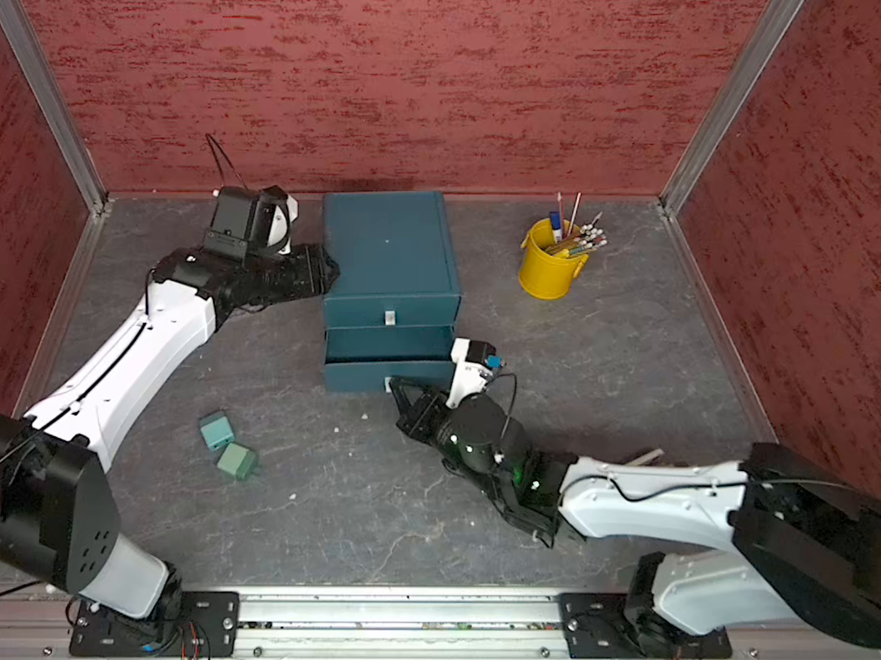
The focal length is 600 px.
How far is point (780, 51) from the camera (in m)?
0.964
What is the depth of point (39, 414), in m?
0.454
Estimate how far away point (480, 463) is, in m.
0.640
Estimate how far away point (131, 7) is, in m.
0.954
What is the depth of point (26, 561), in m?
0.441
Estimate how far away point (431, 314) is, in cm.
83.8
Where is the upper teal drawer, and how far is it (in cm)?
(356, 310), 82.8 cm
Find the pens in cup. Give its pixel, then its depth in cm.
(579, 237), 94.9 cm
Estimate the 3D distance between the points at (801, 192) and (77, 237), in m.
1.281
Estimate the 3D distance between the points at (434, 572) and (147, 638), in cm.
35.9
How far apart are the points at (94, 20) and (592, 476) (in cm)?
96.3
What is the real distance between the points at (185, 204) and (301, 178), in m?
0.239
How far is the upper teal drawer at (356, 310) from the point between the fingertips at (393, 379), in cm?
10.7
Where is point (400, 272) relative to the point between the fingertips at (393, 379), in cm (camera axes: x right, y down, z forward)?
1.1, -14.7, 0.8
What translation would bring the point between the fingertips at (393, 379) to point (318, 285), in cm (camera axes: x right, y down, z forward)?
-9.8, -13.3, -7.4
